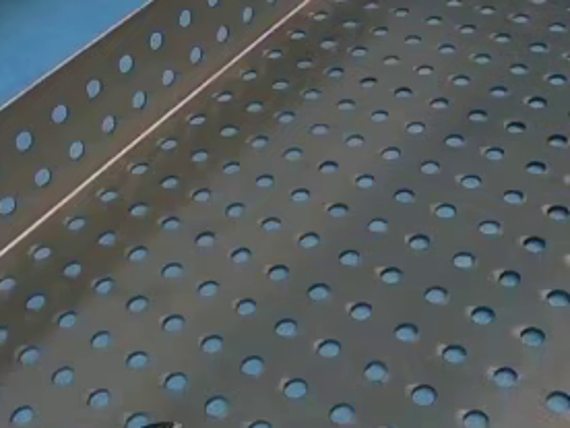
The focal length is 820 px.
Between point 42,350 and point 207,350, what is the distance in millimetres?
49

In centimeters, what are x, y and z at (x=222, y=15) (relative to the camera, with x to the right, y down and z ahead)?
(-2.3, -7.5, 32.8)

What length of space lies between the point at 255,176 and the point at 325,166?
24 mm

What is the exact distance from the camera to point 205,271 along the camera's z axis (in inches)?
10.07

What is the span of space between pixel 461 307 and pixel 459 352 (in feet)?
0.049

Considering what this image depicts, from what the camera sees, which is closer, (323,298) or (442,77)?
(323,298)

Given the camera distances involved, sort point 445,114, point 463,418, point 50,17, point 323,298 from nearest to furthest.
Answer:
point 463,418 < point 323,298 < point 445,114 < point 50,17

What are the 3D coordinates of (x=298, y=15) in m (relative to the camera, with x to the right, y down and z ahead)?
(0.007, -0.082, 0.355)

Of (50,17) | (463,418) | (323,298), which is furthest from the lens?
(50,17)

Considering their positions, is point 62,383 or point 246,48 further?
point 246,48

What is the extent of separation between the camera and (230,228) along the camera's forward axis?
26.8 cm

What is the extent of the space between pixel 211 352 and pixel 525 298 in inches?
3.58

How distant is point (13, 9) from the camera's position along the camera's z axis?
1.307 ft

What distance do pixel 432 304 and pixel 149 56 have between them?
143 millimetres

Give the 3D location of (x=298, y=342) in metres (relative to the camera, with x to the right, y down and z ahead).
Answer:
(0.004, 0.036, 0.229)

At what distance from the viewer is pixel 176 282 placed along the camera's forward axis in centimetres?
25.4

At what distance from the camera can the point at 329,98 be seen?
310 mm

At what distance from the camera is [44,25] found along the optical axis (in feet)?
1.272

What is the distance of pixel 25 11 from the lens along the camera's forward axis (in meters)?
0.396

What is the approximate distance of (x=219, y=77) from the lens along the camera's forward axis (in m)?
0.331

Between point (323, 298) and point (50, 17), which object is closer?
point (323, 298)

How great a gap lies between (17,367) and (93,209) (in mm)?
66

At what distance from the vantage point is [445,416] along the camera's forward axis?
0.204 meters
